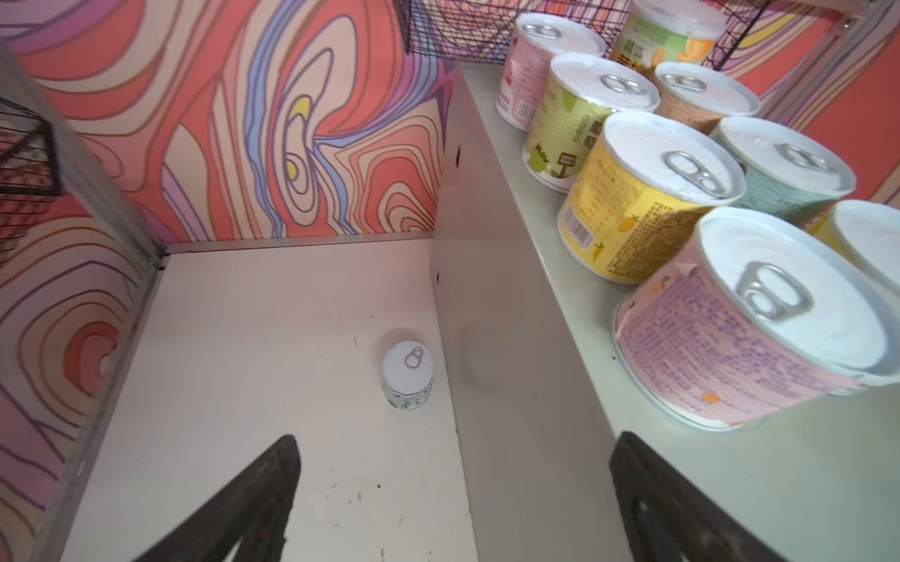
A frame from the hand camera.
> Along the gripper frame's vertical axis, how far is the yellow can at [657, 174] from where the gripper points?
Up: 60 millimetres
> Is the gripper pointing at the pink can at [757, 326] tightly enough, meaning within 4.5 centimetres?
Nope
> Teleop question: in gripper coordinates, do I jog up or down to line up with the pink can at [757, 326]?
Up
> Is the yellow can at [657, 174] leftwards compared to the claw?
Nope
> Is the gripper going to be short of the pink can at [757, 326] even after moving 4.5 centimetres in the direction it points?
Nope
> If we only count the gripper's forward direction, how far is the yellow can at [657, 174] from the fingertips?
96 millimetres
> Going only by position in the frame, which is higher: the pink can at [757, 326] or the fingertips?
The pink can at [757, 326]
